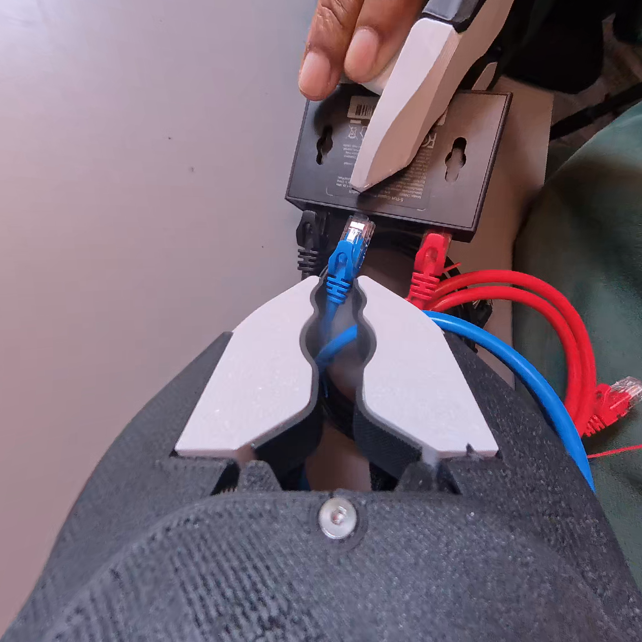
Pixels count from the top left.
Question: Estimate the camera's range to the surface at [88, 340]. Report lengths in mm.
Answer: Approx. 127 mm.

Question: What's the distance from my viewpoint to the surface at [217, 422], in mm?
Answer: Approx. 72 mm.

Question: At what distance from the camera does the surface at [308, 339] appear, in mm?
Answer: Approx. 97 mm.

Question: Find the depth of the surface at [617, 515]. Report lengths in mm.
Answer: Approx. 194 mm.

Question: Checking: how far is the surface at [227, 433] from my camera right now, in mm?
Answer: Approx. 69 mm.

